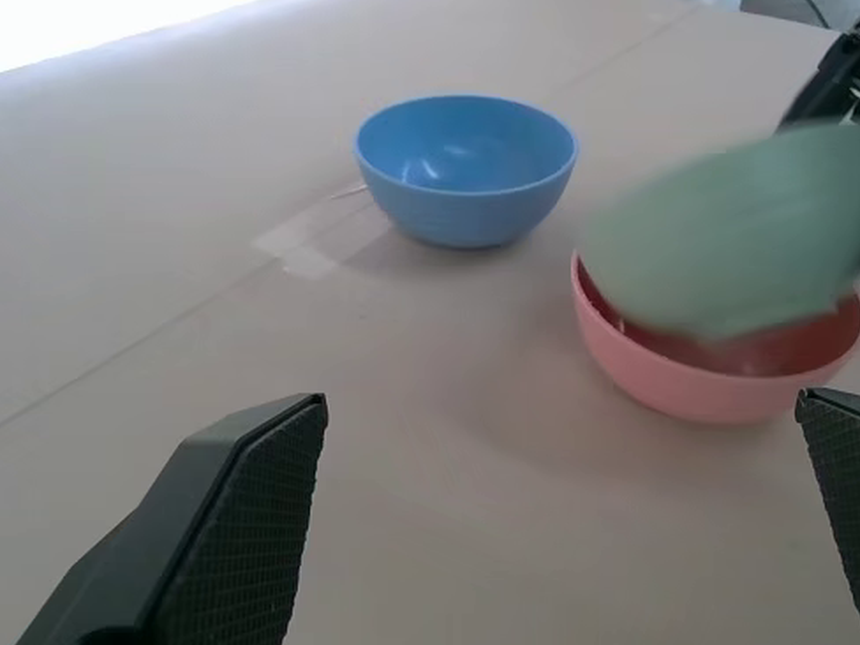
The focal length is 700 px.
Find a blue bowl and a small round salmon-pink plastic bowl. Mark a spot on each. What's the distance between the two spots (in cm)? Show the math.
Blue bowl: at (467, 170), depth: about 44.9 cm
Small round salmon-pink plastic bowl: at (679, 376), depth: about 27.1 cm
Difference across the image: about 15.7 cm
Depth difference = 44.9 - 27.1 = 17.8 cm
Total distance = sqrt(difference across the image^2 + depth difference^2) = sqrt(15.7^2 + 17.8^2) = 23.7 cm
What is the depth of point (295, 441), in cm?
9.0
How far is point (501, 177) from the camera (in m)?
0.448
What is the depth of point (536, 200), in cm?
37.5
